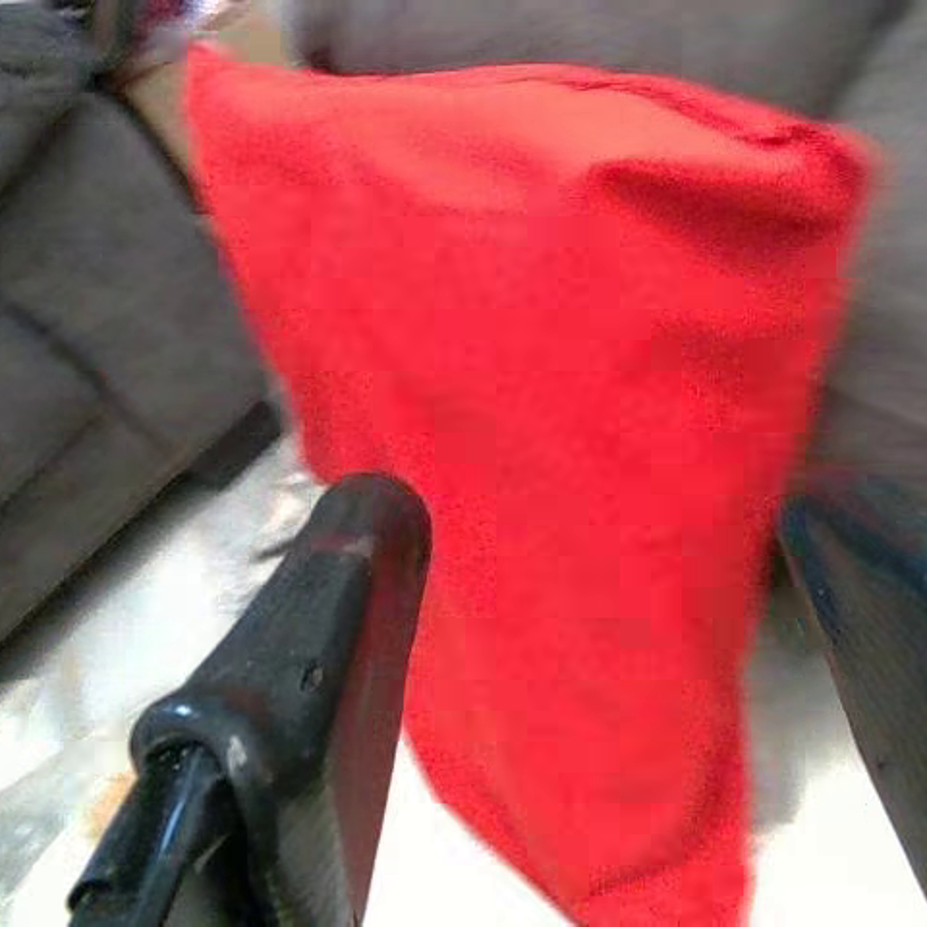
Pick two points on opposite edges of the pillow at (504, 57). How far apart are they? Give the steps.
Physical size: about 25.6 cm
Opposite edges: (308, 57), (860, 57)
Size in the image = 860 - 308 = 552 px
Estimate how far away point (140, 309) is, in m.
0.86
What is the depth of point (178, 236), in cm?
86.1
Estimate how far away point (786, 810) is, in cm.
57.5
